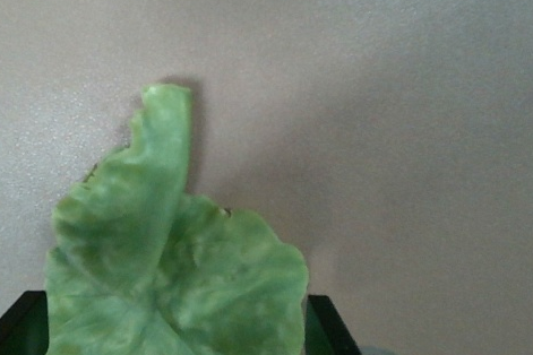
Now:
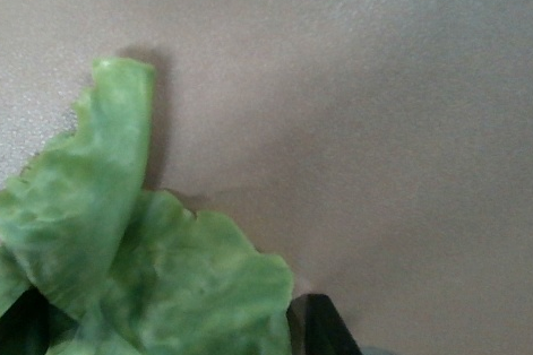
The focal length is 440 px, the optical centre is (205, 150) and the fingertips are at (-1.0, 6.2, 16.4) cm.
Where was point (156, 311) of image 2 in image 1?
[193, 296]
